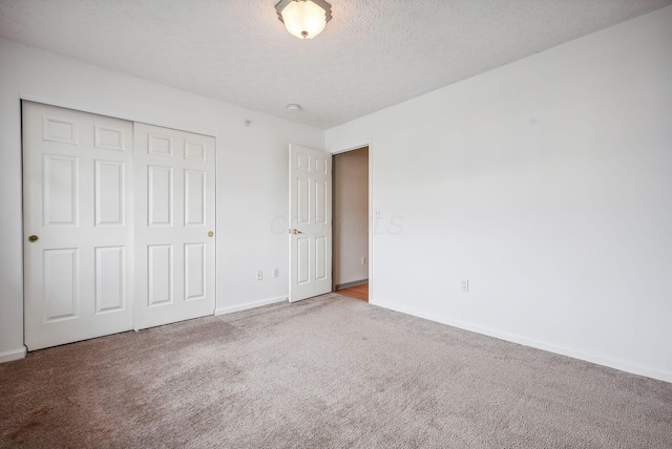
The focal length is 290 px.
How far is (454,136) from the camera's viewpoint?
9.91 ft

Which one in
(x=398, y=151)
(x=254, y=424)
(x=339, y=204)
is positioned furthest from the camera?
(x=339, y=204)

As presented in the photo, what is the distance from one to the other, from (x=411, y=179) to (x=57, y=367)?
11.8 feet

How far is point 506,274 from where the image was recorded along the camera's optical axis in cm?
264

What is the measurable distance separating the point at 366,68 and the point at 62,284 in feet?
10.9

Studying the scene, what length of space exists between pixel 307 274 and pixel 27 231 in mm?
2786

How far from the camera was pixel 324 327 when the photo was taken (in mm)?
2945

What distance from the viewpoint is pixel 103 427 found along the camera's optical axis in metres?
1.52

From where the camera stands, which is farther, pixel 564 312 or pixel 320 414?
pixel 564 312

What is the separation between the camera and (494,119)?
2.74 metres

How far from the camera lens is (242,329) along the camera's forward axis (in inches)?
114

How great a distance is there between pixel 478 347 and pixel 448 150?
194 cm

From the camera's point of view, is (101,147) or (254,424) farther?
(101,147)

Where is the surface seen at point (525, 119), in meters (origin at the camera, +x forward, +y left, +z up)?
(2.54, -1.68, 0.94)

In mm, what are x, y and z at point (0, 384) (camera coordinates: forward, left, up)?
(1899, 2219, -1059)

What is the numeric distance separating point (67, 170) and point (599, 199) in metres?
4.38

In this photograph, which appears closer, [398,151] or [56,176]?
[56,176]

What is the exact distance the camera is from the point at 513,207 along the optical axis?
102 inches

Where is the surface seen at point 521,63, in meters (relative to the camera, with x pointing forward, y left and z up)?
(2.56, -1.65, 1.44)

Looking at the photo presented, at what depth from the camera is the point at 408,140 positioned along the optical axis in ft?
11.2

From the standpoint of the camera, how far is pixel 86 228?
8.58ft

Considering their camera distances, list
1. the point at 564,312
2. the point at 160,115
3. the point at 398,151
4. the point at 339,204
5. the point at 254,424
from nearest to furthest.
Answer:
the point at 254,424 → the point at 564,312 → the point at 160,115 → the point at 398,151 → the point at 339,204

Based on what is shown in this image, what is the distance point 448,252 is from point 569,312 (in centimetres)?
109
